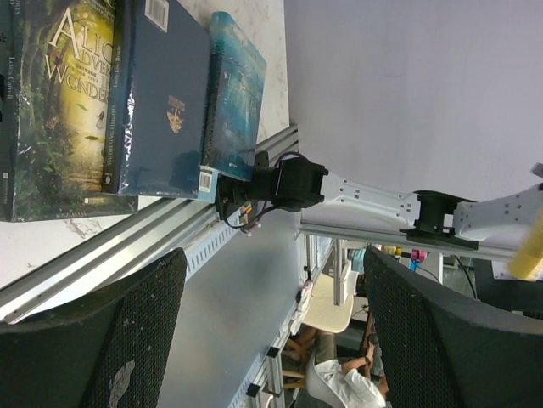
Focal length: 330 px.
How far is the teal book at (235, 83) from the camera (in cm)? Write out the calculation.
Real size: about 21.9 cm
Endpoints: (230, 176), (239, 26)
Apparent size = sqrt((239 - 230)^2 + (176 - 26)^2) = 150 px
Depth = focal length * real size / apparent size = 330 * 21.9 / 150 = 48.2 cm
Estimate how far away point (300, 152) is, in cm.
89.6
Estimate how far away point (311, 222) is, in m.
0.972
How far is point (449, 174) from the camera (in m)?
0.774
